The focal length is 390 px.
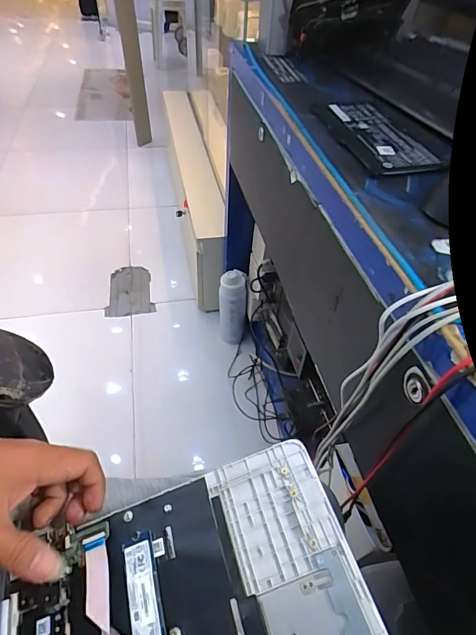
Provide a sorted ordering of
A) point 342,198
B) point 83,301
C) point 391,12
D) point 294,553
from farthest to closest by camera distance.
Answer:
point 83,301 → point 391,12 → point 342,198 → point 294,553

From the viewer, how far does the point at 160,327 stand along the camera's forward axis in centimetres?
138.1

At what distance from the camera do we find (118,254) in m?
2.06

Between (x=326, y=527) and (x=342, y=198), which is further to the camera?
(x=342, y=198)

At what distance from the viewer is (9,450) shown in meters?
0.27

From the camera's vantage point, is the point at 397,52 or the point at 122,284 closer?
the point at 397,52

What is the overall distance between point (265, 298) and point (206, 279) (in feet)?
0.93

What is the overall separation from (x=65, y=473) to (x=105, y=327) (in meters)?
1.12

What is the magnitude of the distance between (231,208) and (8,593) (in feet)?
2.98

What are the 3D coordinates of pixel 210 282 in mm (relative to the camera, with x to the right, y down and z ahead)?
(-89, -114, 1280)

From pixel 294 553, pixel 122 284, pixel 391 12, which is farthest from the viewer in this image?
pixel 122 284

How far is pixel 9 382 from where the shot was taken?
0.32 m

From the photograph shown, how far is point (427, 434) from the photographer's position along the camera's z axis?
1.036 feet

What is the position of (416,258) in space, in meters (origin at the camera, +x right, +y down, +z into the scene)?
(0.144, -0.048, 0.315)

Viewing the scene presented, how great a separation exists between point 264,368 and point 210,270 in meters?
0.37

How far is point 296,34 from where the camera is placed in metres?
0.63

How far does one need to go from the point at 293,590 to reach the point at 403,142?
1.484ft

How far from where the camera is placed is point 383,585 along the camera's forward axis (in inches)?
21.56

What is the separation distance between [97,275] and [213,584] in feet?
6.65

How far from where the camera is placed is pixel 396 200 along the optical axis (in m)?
0.37

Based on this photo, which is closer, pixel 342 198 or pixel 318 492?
pixel 318 492

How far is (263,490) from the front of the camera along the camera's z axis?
0.28 meters

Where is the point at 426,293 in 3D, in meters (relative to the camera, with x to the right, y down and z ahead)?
(0.137, -0.017, 0.284)
